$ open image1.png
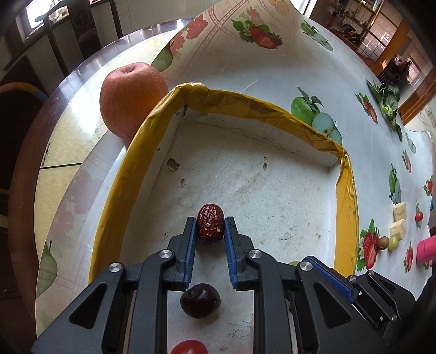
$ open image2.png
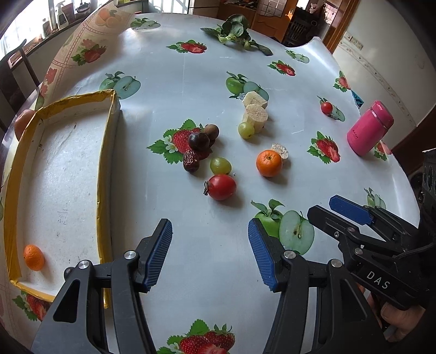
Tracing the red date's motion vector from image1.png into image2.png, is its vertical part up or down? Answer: up
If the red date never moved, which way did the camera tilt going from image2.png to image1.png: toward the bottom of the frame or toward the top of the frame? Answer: toward the top of the frame
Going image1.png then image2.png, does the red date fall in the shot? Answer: no
